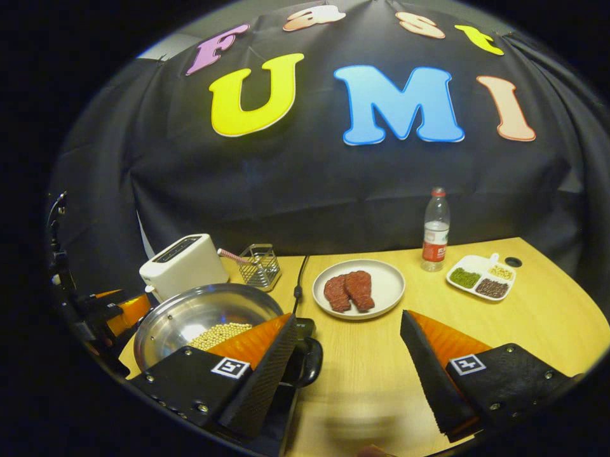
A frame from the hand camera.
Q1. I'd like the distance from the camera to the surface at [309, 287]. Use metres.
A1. The surface at [309, 287] sits about 0.49 metres away.

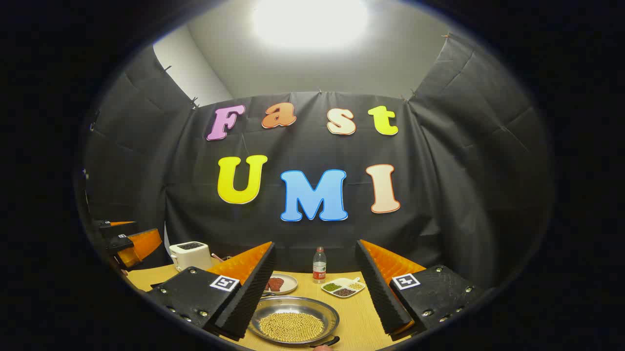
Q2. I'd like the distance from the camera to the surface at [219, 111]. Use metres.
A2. The surface at [219, 111] sits about 0.97 metres away.

